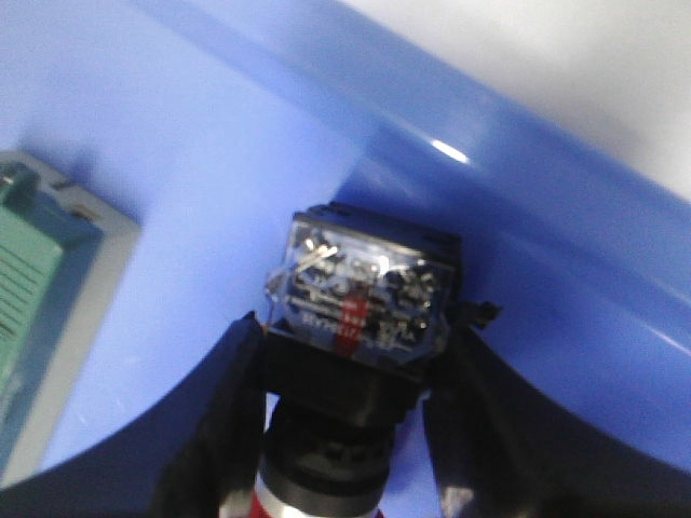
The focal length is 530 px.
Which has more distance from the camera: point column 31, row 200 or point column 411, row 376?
Point column 31, row 200.
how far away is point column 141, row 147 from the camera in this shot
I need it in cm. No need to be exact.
14 centimeters.
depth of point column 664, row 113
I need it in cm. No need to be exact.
12 centimeters.
